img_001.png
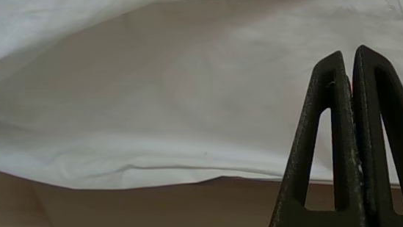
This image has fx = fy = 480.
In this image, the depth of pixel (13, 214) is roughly 101 cm.
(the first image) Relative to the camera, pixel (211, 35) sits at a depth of 50 cm.
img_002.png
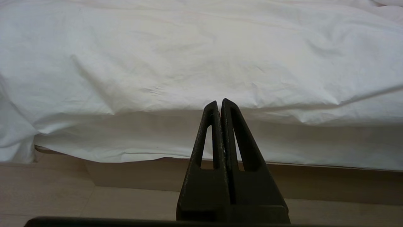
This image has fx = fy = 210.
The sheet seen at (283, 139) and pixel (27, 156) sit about 72 cm from each other.
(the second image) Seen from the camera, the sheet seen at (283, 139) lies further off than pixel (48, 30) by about 12 cm.
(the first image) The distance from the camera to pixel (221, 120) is 57 cm.
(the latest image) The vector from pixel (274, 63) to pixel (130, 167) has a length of 61 cm.
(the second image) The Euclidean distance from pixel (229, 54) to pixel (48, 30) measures 36 cm.
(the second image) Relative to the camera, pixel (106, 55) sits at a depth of 38 cm.
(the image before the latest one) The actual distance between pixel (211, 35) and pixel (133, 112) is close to 15 cm.
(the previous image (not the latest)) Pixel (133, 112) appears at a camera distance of 60 cm.
